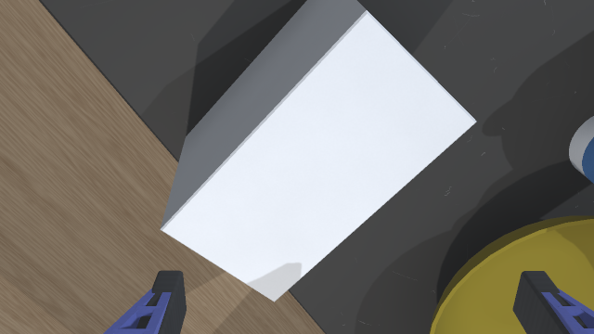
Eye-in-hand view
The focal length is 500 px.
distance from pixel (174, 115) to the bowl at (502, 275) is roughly 256 millimetres
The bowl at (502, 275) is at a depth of 367 millimetres.
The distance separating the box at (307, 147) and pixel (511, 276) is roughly 242 millimetres.
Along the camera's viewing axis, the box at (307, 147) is 202 millimetres out.
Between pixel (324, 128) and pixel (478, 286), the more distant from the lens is pixel (478, 286).
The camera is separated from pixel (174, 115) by 294 millimetres.
